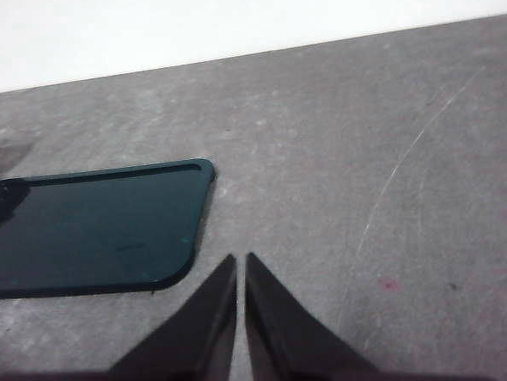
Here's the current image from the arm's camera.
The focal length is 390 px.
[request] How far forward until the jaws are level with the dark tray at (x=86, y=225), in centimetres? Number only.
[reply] 20.6
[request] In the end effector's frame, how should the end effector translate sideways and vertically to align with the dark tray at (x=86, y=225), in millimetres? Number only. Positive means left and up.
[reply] (138, -99)
